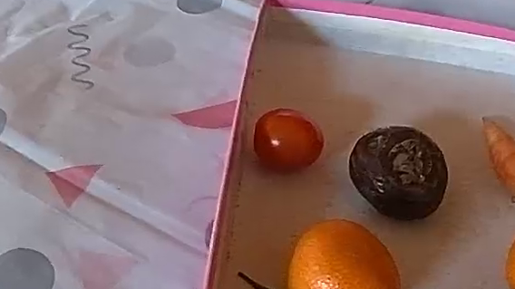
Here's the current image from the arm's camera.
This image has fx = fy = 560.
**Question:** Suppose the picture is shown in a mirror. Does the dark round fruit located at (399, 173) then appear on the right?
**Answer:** no

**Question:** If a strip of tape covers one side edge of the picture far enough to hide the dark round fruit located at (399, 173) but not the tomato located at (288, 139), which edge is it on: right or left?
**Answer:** right

